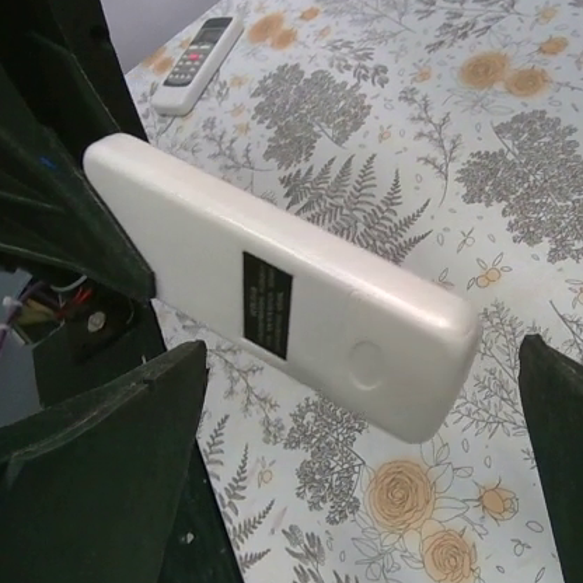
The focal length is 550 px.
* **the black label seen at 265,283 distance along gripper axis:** 2cm.
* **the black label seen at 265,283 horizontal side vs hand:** Left.
